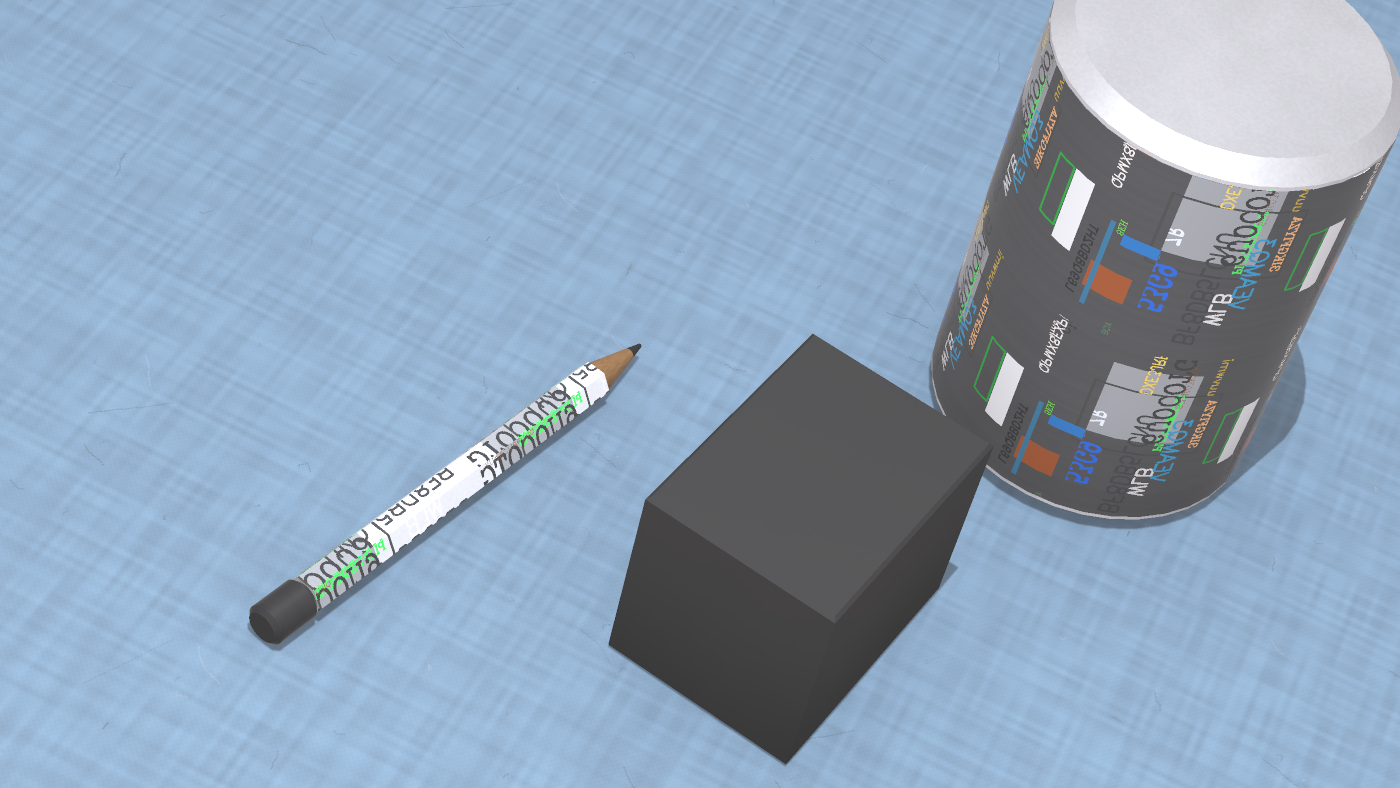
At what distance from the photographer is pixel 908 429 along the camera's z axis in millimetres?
572

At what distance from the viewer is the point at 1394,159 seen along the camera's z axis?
0.733 meters

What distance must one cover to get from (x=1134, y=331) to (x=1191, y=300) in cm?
1.5

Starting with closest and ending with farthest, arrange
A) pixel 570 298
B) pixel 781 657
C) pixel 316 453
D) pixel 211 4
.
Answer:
pixel 781 657
pixel 316 453
pixel 570 298
pixel 211 4

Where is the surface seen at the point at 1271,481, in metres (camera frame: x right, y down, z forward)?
(0.130, 0.020, 0.648)

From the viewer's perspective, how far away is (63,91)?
2.175ft

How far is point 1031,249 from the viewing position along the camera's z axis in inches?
23.18

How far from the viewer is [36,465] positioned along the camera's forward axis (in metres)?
0.588

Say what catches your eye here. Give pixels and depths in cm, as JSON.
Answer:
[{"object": "box", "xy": [796, 545], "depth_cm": 54.6}, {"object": "can", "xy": [1159, 241], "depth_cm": 56.5}]

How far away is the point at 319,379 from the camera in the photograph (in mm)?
617

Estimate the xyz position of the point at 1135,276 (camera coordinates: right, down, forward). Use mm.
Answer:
(88, -24, 574)

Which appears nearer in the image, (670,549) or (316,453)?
(670,549)

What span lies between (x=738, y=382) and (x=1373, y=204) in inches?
7.33

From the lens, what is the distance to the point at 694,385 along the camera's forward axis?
63.6 centimetres

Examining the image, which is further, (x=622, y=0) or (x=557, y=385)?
(x=622, y=0)

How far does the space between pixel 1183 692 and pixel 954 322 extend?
9.5cm

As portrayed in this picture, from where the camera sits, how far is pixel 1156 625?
2.010 feet

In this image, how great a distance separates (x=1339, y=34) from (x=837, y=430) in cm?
13.2
